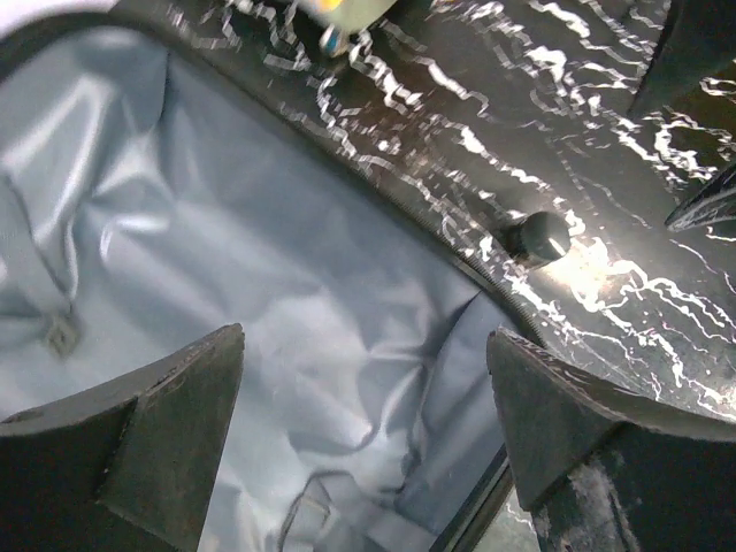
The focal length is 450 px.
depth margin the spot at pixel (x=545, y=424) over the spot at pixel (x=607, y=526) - 2.5cm
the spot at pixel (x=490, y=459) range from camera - 28.0cm
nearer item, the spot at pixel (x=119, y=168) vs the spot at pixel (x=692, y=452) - the spot at pixel (x=692, y=452)
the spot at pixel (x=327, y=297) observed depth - 37.9cm
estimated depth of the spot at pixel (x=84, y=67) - 31.6cm
